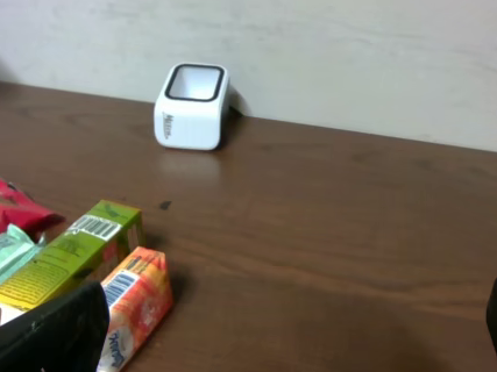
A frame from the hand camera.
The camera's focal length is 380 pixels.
Q: Which side of centre would the orange carton at (136, 286) appear on in a copy of this photo wrongly mirrored left-to-right once, right or left?
A: right
Q: From the wrist camera's view, on which side of the gripper, right or left, could another object sit without sharing the white scanner at (191, 108)'s side?
A: right
